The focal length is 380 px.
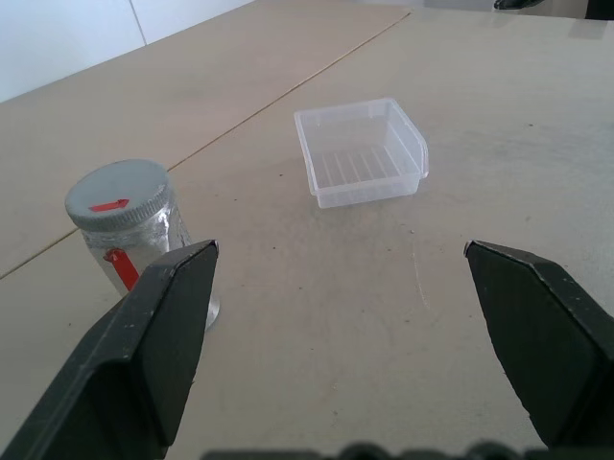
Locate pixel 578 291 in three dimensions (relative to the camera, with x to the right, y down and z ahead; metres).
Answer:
(0.051, 0.011, 0.069)

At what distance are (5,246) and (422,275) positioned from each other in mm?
347

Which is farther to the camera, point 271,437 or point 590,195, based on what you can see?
point 590,195

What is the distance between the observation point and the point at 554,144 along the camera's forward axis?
1.164 feet

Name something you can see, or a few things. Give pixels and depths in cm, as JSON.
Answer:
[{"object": "box", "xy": [362, 151], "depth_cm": 37.0}, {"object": "jar", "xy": [144, 250], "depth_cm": 19.5}, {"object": "matt grey plastic lid", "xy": [118, 193], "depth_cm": 18.6}]

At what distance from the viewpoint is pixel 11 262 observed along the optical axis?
1.006ft

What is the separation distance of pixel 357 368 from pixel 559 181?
0.795ft

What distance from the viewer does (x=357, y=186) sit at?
11.96 inches

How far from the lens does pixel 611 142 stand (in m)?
0.349

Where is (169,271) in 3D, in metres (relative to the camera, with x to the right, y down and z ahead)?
(-0.028, 0.008, 0.075)

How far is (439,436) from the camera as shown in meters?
0.180

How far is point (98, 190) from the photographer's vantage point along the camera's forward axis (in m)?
0.186

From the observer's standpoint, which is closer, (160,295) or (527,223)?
(160,295)

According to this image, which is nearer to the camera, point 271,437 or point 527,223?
point 271,437

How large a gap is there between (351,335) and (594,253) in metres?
0.178

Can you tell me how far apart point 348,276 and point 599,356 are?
0.672ft

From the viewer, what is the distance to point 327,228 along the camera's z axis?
0.298 m

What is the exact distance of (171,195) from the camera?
0.199m
